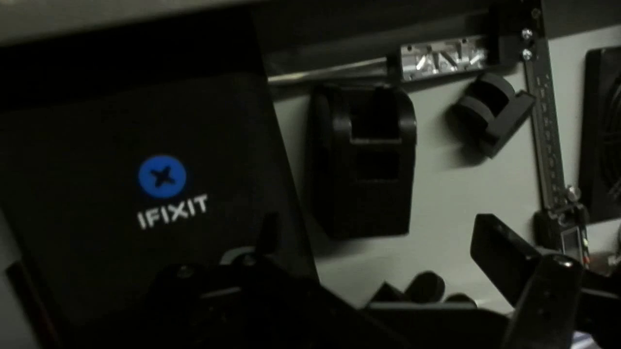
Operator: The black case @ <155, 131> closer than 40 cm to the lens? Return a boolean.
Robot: True
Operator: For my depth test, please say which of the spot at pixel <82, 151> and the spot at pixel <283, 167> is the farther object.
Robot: The spot at pixel <283, 167>
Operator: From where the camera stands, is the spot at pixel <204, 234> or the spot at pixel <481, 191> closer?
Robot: The spot at pixel <204, 234>
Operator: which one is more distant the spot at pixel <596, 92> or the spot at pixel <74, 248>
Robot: The spot at pixel <596, 92>
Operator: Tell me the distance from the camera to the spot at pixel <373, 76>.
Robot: About 21.3 cm
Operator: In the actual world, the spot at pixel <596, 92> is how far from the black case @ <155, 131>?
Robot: About 27.6 cm
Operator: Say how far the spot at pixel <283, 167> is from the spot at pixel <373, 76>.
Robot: About 7.7 cm
